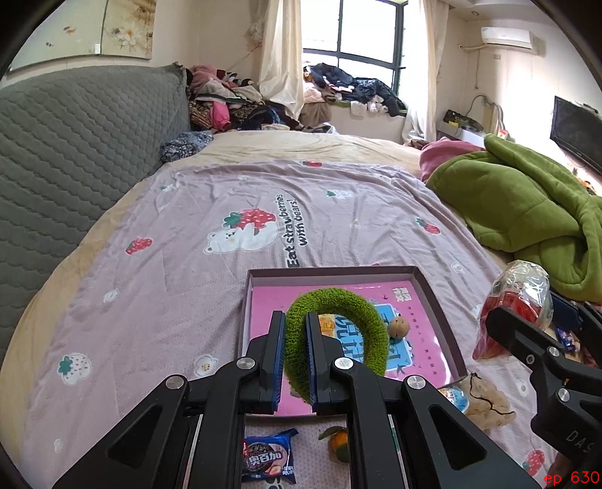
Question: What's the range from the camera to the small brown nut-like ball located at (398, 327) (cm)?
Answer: 29.6 centimetres

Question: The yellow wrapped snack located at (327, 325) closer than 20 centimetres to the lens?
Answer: no

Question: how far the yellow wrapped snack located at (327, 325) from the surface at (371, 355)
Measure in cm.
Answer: 16.9 centimetres

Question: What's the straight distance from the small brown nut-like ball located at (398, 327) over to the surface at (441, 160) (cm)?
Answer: 67.5 centimetres

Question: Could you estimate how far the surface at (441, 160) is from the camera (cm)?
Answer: 65.0 centimetres

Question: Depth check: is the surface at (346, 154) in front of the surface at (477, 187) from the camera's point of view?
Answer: no

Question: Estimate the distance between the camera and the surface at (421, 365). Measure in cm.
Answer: 27.0 centimetres

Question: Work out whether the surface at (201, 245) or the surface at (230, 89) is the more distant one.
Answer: the surface at (230, 89)

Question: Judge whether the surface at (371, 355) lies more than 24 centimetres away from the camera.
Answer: no

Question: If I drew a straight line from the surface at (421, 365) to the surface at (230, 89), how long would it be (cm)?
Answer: 196.7 centimetres

